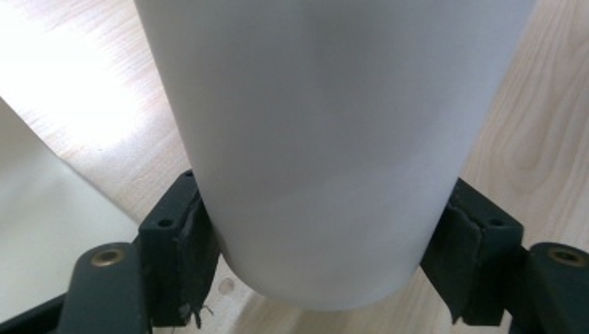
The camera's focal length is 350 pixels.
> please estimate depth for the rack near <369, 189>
No rack visible.
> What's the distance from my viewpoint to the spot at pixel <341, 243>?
2.6 inches.
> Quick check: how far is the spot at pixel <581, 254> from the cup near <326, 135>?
2.2 inches.
